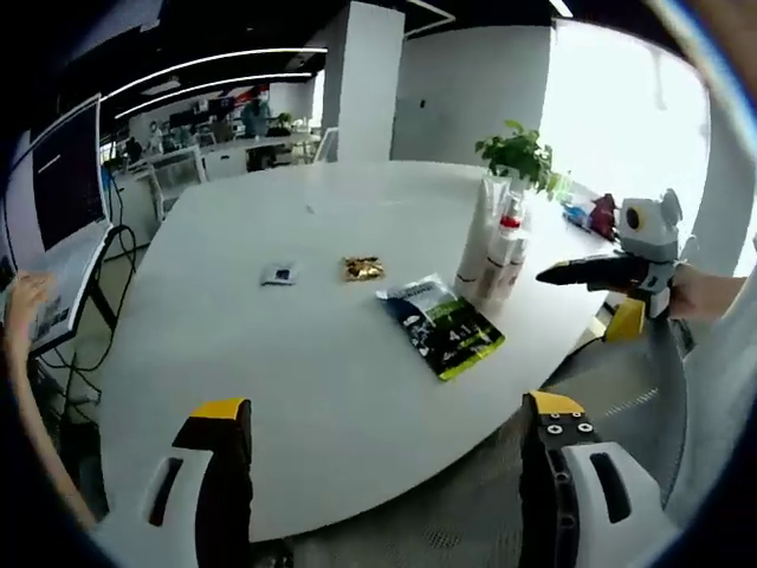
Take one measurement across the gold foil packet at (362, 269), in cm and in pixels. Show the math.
Physical size ≈ 6.4 cm
Edges: (344, 269), (383, 269)
Apparent size = 383 - 344 = 39 px
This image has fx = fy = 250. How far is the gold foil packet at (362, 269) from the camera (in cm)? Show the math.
Depth = focal length * physical size / apparent size = 250 * 6.4 / 39 = 41.0 cm
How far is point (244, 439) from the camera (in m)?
0.069
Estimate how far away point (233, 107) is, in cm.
309.9
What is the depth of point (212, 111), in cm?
291.9
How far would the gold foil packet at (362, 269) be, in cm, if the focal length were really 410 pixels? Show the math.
Depth = focal length * physical size / apparent size = 410 * 6.4 / 39 = 67.3 cm
